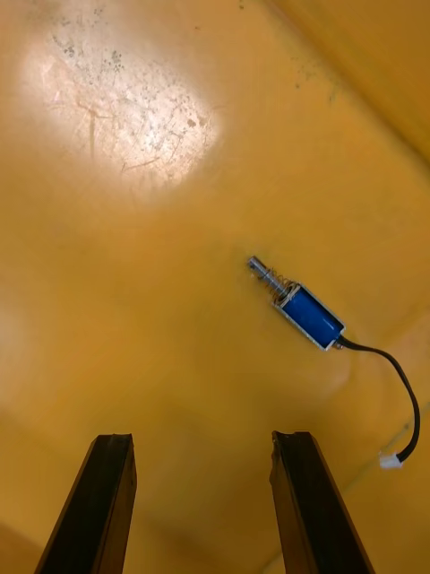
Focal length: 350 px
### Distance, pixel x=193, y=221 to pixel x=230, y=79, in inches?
2.4 in.

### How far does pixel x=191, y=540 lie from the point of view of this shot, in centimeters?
18.6 cm.

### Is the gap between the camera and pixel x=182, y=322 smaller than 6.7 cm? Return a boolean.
False

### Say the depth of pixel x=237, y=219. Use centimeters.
15.8 cm.

